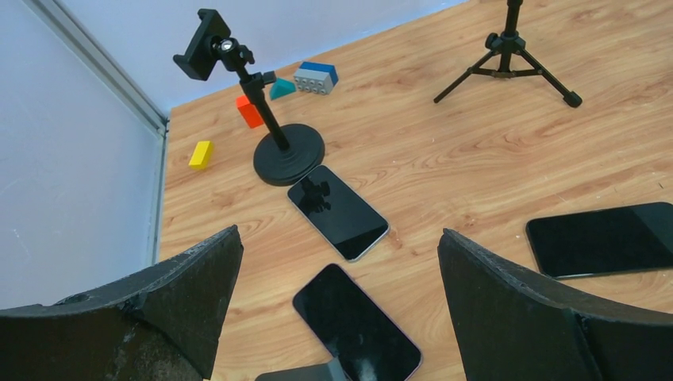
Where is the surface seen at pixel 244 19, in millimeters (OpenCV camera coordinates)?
(-171, -304, 594)

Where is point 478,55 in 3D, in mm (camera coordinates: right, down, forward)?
(222, -227, 559)

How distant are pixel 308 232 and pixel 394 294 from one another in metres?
0.138

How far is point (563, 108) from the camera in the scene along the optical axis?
0.465 meters

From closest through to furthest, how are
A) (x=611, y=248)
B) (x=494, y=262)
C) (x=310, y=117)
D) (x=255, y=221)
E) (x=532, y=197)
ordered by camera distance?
(x=494, y=262) → (x=611, y=248) → (x=532, y=197) → (x=255, y=221) → (x=310, y=117)

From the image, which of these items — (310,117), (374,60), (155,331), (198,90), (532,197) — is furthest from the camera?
(198,90)

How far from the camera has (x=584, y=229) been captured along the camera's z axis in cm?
36.7

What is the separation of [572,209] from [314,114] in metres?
0.389

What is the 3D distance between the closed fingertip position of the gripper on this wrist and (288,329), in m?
0.283

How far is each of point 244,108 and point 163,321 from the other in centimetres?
51.5

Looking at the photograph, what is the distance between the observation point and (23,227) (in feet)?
1.206

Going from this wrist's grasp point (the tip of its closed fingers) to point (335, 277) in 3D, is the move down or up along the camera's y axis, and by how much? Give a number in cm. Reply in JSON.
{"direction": "down", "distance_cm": 8.0}

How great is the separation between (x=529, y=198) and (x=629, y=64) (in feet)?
0.888

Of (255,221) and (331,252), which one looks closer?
(331,252)

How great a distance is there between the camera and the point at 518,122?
0.469 m

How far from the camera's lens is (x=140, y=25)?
56.3cm

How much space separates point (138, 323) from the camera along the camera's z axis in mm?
73

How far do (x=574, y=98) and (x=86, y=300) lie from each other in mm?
547

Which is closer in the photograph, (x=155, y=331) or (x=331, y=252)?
(x=155, y=331)

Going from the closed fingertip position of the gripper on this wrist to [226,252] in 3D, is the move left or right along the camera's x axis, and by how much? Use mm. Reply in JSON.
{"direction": "left", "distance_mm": 42}

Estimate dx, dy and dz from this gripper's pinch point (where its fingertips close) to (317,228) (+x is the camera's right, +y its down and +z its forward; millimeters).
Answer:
(-31, 28, 295)

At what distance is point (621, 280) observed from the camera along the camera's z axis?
338mm

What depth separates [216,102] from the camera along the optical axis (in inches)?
25.75

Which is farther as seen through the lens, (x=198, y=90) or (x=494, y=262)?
(x=198, y=90)

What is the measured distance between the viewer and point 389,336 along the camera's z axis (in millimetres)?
354

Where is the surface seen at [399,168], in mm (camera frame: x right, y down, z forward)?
(78, -35, 474)

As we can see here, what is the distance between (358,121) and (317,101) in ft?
0.308
